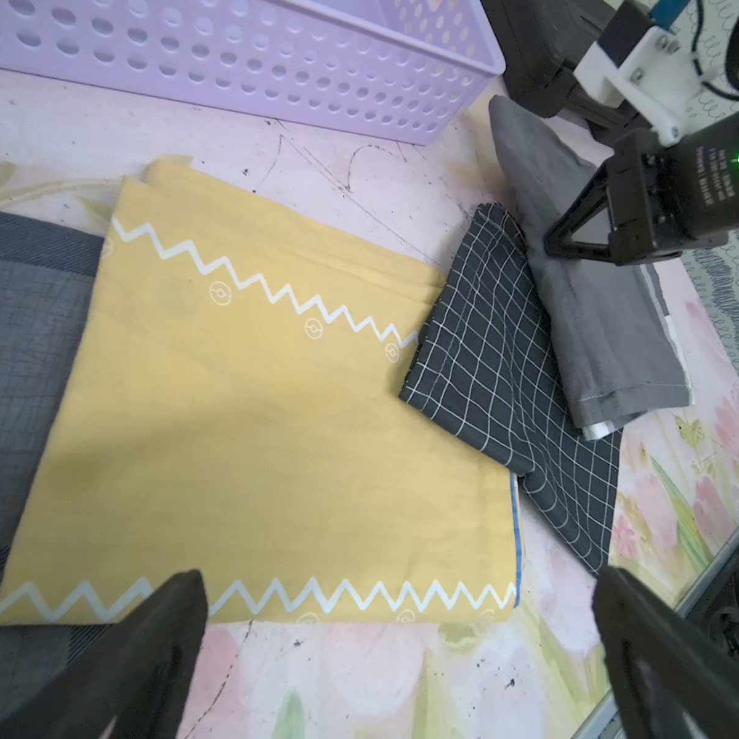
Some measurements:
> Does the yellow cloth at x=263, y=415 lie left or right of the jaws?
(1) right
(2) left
2
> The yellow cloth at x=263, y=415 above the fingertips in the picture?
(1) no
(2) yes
2
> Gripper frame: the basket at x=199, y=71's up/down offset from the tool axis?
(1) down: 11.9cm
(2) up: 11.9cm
2
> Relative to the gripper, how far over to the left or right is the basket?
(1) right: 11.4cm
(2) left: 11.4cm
2
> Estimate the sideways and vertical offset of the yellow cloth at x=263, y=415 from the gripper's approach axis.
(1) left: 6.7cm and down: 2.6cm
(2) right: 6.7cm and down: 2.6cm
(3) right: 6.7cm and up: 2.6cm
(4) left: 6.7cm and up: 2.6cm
1
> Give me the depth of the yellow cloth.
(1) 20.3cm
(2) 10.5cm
1
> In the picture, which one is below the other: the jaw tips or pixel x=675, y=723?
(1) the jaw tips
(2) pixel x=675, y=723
2
